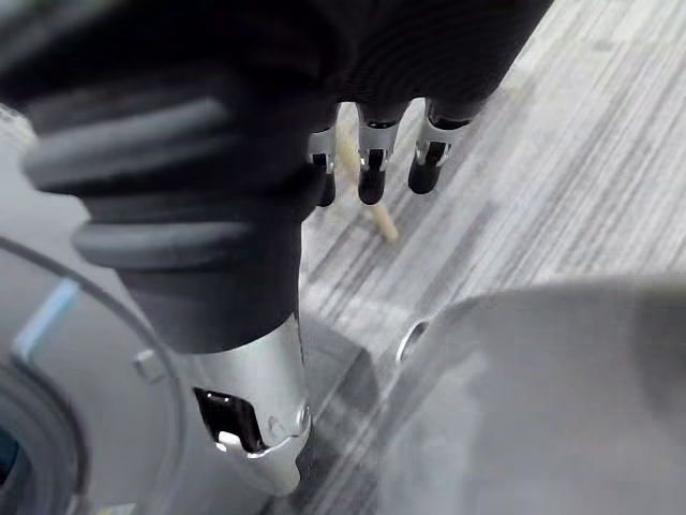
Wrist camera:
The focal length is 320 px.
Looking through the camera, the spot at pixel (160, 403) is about 26.4 centimeters away.
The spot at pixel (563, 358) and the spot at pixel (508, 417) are 3.8 centimeters apart.
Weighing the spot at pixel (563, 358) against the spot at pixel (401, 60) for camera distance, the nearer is the spot at pixel (401, 60).
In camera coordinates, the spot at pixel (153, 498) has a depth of 29.3 centimeters.
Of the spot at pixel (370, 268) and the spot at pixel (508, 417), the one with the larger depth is the spot at pixel (370, 268).
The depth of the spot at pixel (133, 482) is 27.3 centimeters.
